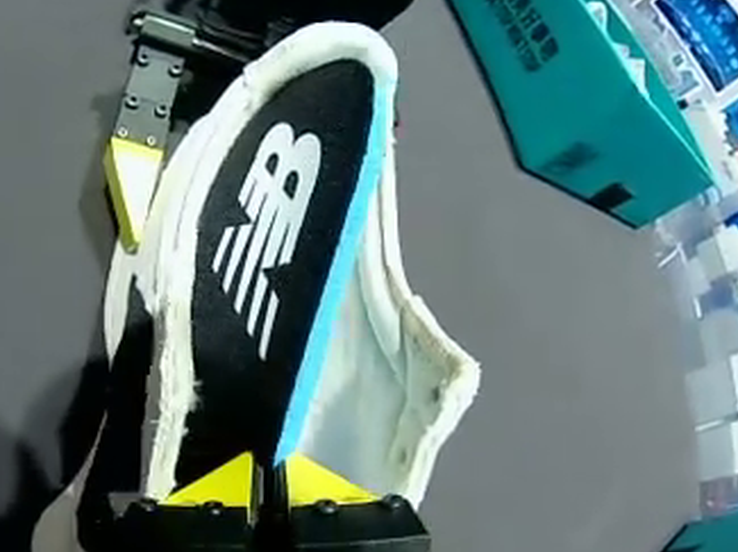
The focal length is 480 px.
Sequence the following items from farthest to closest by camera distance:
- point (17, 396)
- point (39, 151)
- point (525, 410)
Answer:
point (525, 410)
point (39, 151)
point (17, 396)

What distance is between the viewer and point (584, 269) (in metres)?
0.44

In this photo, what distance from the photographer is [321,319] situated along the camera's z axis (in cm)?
11.3

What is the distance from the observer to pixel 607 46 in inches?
13.92

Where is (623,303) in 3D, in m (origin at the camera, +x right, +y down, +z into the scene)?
(0.281, 0.028, 0.476)

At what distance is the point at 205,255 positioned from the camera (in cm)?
13.7

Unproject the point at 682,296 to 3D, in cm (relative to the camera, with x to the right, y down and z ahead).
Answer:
(50.5, 3.0, 65.0)

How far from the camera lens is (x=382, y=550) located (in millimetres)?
77

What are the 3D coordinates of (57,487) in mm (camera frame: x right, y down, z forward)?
(-110, 79, 137)

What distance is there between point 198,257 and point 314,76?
6.6 centimetres

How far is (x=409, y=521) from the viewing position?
84mm

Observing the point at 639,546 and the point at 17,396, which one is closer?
the point at 17,396

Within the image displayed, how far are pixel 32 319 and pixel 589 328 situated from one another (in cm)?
41.6

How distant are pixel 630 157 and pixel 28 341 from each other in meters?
0.51

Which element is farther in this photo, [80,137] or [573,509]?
[573,509]

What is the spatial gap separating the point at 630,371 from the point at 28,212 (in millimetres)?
507

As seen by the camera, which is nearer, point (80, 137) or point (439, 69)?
point (80, 137)

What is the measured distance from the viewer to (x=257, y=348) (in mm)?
117

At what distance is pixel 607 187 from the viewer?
480mm

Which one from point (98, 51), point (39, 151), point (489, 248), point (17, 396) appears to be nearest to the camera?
point (17, 396)

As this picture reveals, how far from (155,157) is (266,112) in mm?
47

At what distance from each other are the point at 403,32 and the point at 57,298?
0.38 meters

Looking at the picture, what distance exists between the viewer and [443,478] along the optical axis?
24.8 cm
